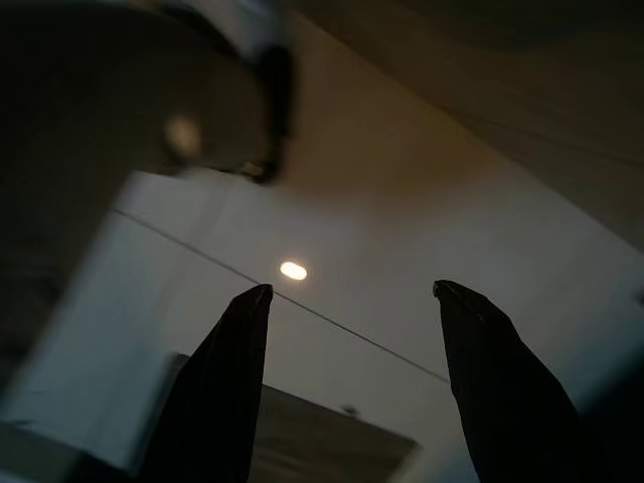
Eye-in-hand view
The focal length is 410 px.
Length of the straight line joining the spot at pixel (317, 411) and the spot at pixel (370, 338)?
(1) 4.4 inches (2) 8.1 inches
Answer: 2
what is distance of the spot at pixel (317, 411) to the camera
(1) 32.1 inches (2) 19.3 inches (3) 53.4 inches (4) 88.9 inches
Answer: 1
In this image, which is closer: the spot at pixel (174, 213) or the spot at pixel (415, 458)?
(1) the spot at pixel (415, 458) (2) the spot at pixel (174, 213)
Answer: 2
